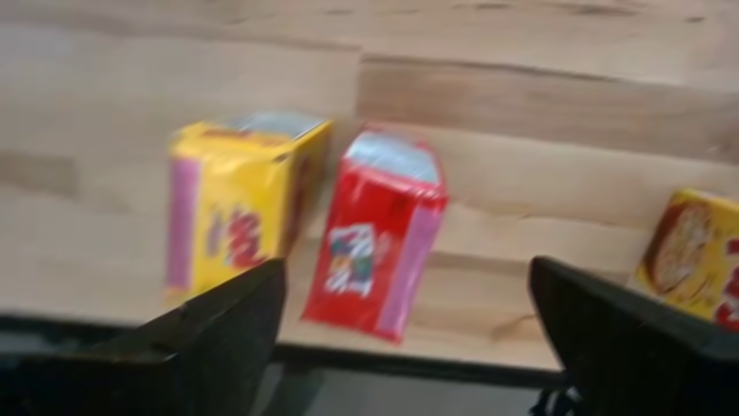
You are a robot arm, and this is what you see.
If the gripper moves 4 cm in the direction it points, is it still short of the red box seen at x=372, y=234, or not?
Nope.
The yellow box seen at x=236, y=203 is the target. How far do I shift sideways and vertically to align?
6.0 cm left and 1.0 cm up, then it's aligned.
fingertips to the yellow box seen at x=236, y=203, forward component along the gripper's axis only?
Close to 2.9 cm.
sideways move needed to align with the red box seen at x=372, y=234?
Roughly 1.2 cm left for the red box seen at x=372, y=234.
